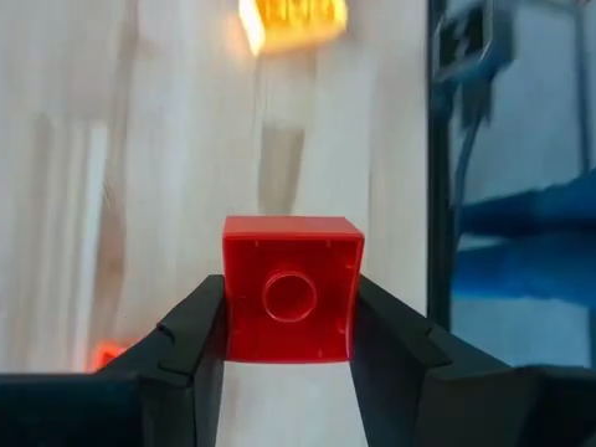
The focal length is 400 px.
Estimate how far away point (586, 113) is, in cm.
147.5
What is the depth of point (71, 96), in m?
0.231
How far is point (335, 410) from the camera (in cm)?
26.2
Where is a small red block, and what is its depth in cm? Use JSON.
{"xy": [292, 253], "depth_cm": 9.4}
